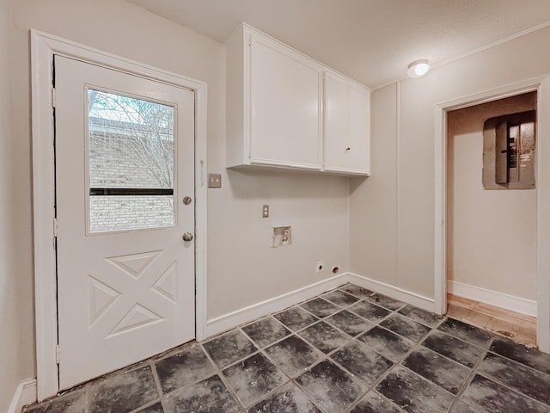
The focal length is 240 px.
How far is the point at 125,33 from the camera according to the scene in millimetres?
1602

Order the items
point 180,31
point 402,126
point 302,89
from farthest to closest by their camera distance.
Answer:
1. point 402,126
2. point 302,89
3. point 180,31

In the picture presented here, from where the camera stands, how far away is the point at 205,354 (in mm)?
1796

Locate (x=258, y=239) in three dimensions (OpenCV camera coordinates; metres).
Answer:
(-0.16, 0.32, 2.31)

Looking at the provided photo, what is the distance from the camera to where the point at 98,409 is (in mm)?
1329

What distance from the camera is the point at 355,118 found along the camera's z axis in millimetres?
2703

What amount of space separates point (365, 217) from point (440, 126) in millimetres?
1229

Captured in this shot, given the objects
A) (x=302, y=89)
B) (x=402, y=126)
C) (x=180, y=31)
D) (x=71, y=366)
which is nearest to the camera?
(x=71, y=366)

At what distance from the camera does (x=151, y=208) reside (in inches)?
68.2

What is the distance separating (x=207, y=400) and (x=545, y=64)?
129 inches

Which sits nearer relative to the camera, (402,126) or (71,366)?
(71,366)

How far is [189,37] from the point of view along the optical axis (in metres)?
1.86

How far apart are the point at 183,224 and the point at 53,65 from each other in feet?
3.98

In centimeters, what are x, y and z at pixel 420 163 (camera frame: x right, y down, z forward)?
(152, -45, 249)

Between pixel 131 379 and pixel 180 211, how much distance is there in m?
1.14

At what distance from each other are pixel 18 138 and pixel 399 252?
3.25m

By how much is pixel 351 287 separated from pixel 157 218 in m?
2.44

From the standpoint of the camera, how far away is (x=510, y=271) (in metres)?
2.58

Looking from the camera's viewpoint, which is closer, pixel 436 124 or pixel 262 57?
pixel 262 57

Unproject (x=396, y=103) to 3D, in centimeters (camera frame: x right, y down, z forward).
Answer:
(135, -114, 266)

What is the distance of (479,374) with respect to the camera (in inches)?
62.1

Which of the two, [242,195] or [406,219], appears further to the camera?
[406,219]

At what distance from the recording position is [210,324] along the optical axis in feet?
6.61
